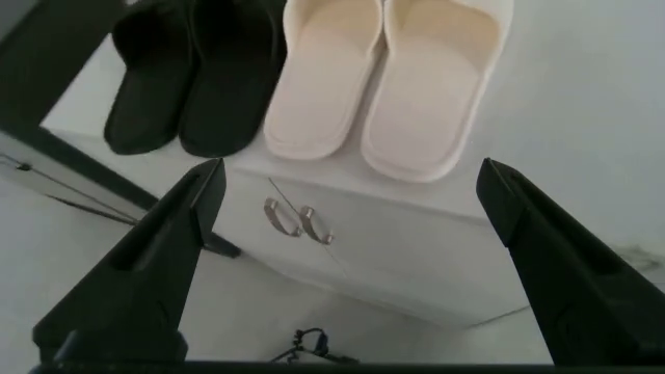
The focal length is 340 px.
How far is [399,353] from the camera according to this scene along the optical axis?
680mm

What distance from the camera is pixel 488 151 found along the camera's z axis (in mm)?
276

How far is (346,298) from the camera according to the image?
0.734 meters

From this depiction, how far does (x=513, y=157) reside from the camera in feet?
0.889

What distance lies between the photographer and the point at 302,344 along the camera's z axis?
2.375ft

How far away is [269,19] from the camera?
13.29 inches
